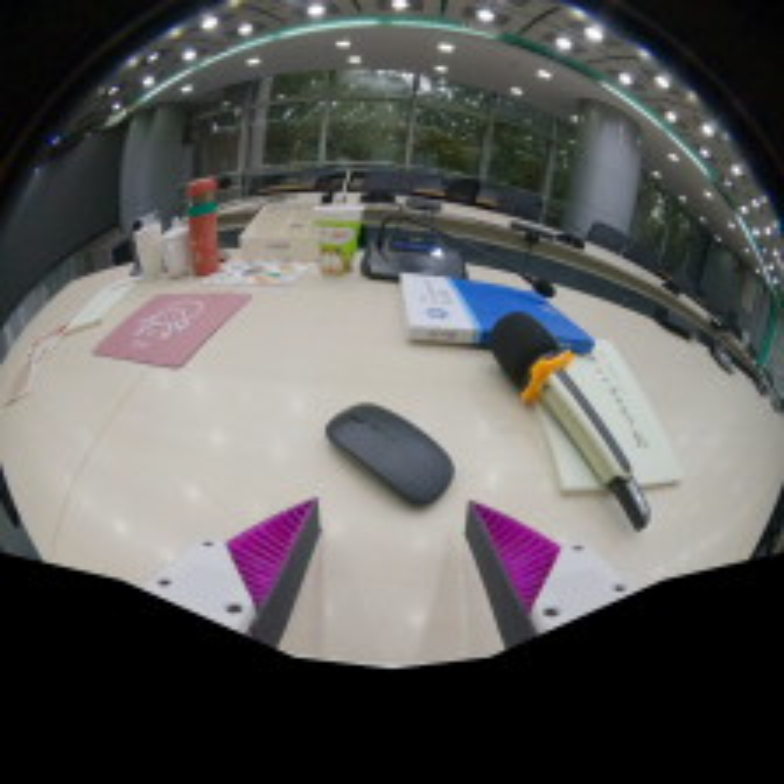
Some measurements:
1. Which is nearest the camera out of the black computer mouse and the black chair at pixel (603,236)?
the black computer mouse
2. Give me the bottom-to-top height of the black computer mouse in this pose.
approximately 2.6 centimetres
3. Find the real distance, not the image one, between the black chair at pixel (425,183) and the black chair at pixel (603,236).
approximately 270.6 centimetres
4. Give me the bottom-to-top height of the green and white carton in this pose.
approximately 13.5 centimetres
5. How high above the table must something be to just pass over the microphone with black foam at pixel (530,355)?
approximately 7.0 centimetres
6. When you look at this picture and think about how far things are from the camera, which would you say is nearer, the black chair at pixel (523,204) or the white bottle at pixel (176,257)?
the white bottle
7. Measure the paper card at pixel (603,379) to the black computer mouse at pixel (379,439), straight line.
approximately 33.9 centimetres
